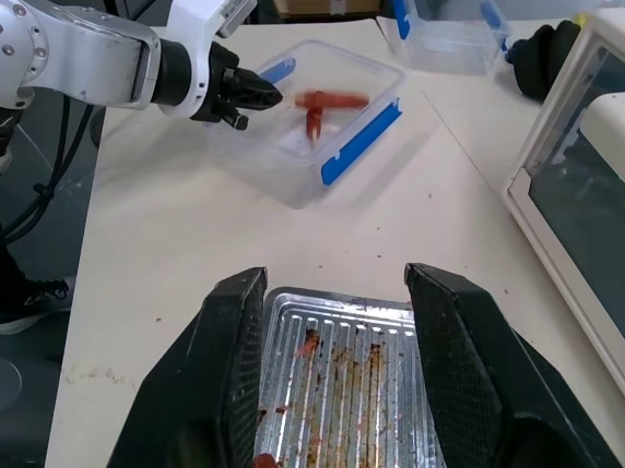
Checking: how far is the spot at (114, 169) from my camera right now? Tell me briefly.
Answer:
It's about 44.8 centimeters away.
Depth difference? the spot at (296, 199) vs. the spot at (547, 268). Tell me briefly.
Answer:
That's about 8.1 centimeters.
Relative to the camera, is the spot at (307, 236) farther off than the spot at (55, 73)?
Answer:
Yes
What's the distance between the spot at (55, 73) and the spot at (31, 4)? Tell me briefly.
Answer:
Best guess: 3.9 centimeters.
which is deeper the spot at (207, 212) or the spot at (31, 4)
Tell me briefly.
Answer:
I think the spot at (207, 212).
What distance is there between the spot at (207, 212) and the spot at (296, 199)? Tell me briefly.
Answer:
Looks like 8.9 centimeters.
